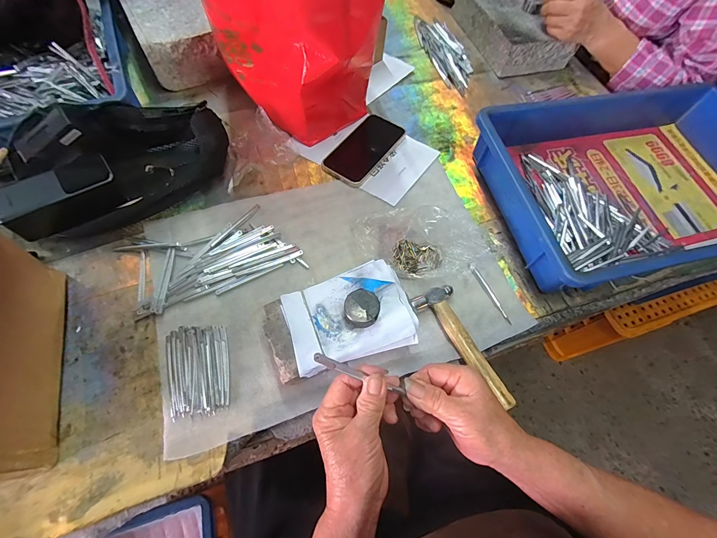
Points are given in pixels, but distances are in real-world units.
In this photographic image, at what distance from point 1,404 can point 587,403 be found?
112.2 centimetres

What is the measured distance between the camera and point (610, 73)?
24.87 inches

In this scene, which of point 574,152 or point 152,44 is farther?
point 574,152

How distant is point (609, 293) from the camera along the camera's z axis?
44.2 centimetres

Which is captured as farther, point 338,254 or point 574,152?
point 574,152

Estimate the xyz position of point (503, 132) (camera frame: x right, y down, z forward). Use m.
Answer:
(0.220, -0.207, 0.498)

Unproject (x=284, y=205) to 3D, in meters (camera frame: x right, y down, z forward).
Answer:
(-0.105, -0.091, 0.470)

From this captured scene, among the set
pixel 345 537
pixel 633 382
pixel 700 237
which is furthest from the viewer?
pixel 633 382

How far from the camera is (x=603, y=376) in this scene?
90.8 centimetres

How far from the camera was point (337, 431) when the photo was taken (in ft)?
0.880

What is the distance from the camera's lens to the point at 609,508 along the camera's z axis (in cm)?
25.8

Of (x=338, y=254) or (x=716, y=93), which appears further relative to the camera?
(x=716, y=93)

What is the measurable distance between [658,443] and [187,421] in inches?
42.84

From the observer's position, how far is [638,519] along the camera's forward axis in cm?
25.6

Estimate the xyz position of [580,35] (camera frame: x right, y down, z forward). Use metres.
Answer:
(0.401, -0.421, 0.593)

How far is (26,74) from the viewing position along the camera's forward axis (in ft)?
1.418

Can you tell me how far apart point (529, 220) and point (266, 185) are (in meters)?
0.365

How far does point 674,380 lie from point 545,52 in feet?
3.015

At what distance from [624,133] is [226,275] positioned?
69.8cm

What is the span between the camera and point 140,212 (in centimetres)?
44.8

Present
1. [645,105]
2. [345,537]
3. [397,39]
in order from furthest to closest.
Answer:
[397,39]
[645,105]
[345,537]

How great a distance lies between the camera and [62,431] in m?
0.334

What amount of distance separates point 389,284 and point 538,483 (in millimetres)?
222
